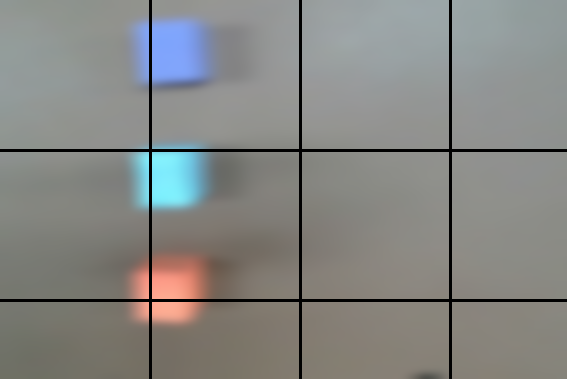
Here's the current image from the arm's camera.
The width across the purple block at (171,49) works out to 75 millimeters.
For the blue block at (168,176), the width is 75 millimeters.
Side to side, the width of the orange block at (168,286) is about 77 millimeters.
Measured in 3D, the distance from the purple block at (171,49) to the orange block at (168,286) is 256 millimeters.
